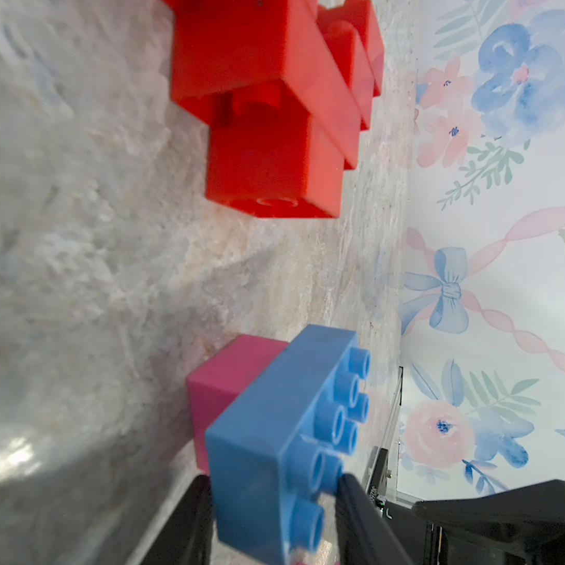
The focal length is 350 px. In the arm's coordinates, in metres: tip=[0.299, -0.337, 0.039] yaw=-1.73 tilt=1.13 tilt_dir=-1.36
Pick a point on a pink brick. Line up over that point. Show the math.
Pink brick: pixel (220, 381)
Spot straight below the gripper: (203, 460)
Offset right in the picture ≈ -0.003 m
Offset up in the picture ≈ 0.027 m
Picture right, in the arm's axes = (cos(yaw), sin(yaw)) = (cos(-1.73), sin(-1.73)) = (-0.159, -0.987)
Picture up, in the arm's axes = (-sin(yaw), cos(yaw)) = (0.987, -0.159)
Move = offset right * picture right + offset up * picture up = -0.003 * (-0.159, -0.987) + 0.027 * (0.987, -0.159) = (0.027, -0.001) m
New position = tip + move = (0.299, -0.337) + (0.027, -0.001) = (0.326, -0.338) m
Length of the move = sqrt(0.027^2 + (-0.001)^2) = 0.027 m
Already lined up (within 0.02 m)? 0.027 >= 0.02, so no
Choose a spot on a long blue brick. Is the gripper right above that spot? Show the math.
Long blue brick: pixel (270, 447)
Spot straight below the gripper: (203, 460)
Offset right in the picture ≈ -0.018 m, ignoring height (the point only appears right of the landing spot because of the viewpoint)
Offset up in the picture ≈ 0.022 m
Picture right, in the arm's axes = (cos(yaw), sin(yaw)) = (cos(-1.73), sin(-1.73)) = (-0.159, -0.987)
Picture up, in the arm's axes = (-sin(yaw), cos(yaw)) = (0.987, -0.159)
Move = offset right * picture right + offset up * picture up = -0.018 * (-0.159, -0.987) + 0.022 * (0.987, -0.159) = (0.025, 0.014) m
New position = tip + move = (0.299, -0.337) + (0.025, 0.014) = (0.324, -0.323) m
Length of the move = sqrt(0.025^2 + 0.014^2) = 0.029 m
Lined up (within 0.02 m)? 0.029 >= 0.02, so no
